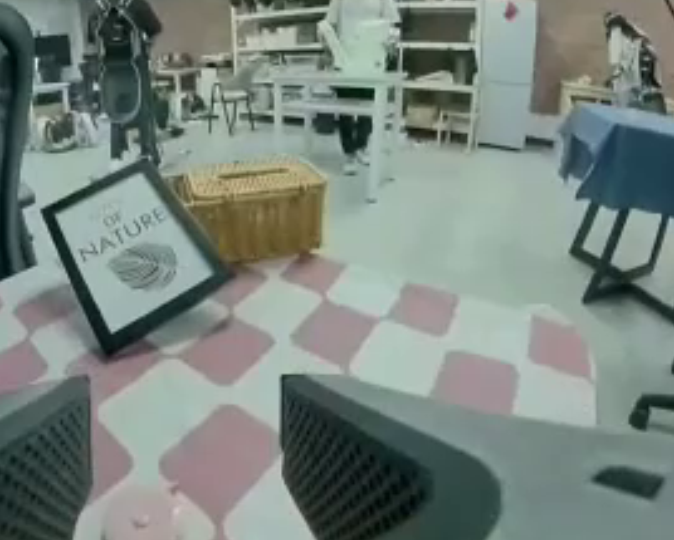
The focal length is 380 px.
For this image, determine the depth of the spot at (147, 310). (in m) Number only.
0.34
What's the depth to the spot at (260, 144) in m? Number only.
3.59
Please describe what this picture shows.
The picture shows a gripper above a table with a pink and white checkered surface, on which several items rest, in a room with shelves, other tables and people or figures in the background.
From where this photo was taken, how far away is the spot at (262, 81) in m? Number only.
4.01
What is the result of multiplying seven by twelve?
Eighty-four.
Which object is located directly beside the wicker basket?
A black-framed sign is next to the wicker basket.
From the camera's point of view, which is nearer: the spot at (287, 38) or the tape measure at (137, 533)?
tape measure at (137, 533)
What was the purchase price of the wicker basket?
The photo cannot show that.
